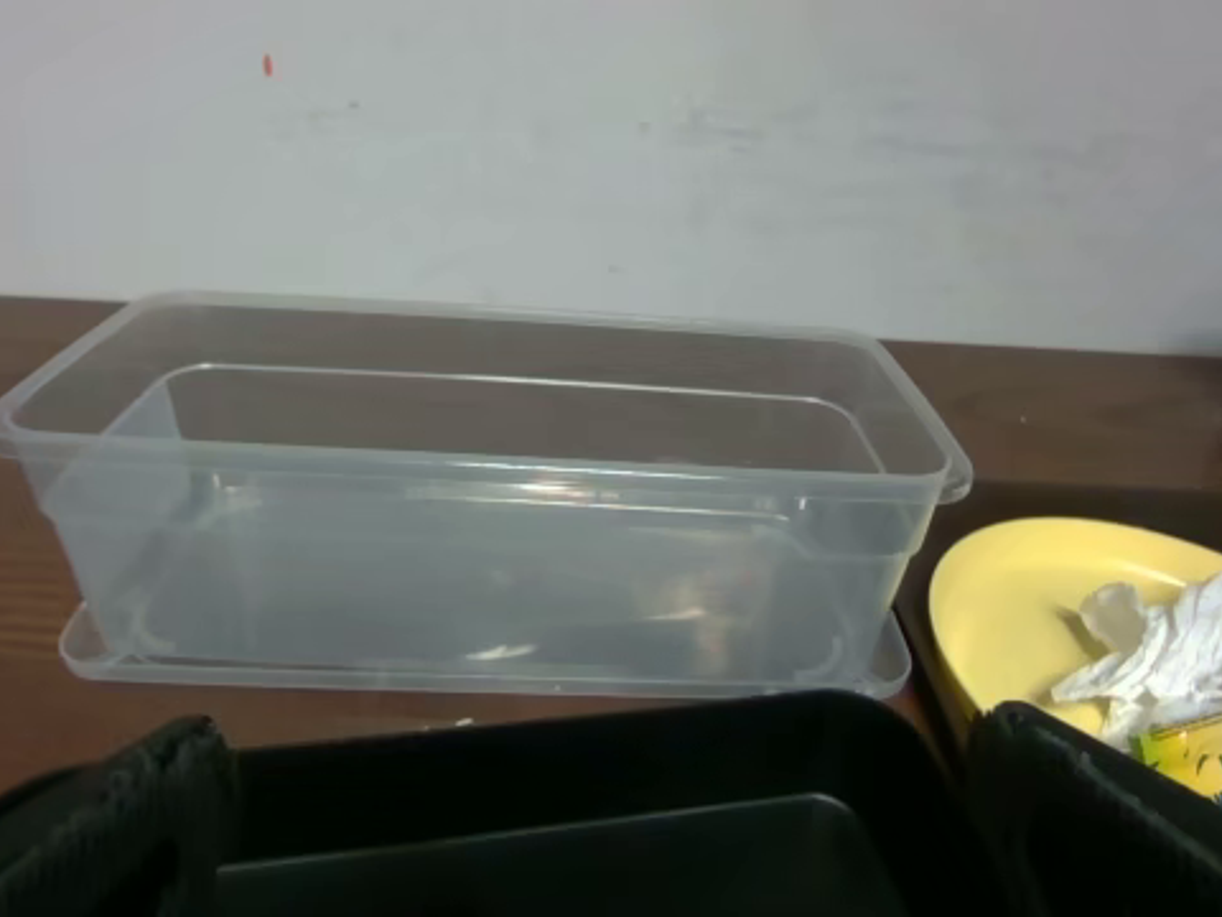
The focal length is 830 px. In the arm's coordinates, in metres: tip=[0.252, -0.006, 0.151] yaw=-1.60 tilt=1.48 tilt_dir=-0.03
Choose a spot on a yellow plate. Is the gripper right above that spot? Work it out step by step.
Yellow plate: pixel (1014, 576)
Going straight down, the gripper lands: below the image
Offset right in the image ≈ 0.201 m
Offset up in the image ≈ 0.226 m
Image right, in the arm's axes = (cos(yaw), sin(yaw)) = (cos(-1.60), sin(-1.60)) = (-0.029, -1.000)
Image up, in the arm's axes = (-sin(yaw), cos(yaw)) = (1.000, -0.029)
Move = offset right * image right + offset up * image up = 0.201 * (-0.029, -1.000) + 0.226 * (1.000, -0.029) = (0.220, -0.208) m
Goal = tip + move = (0.252, -0.006) + (0.220, -0.208) = (0.472, -0.214) m
Length of the move = sqrt(0.220^2 + (-0.208)^2) = 0.303 m
Lined up (within 0.02 m)? 0.303 >= 0.02, so no
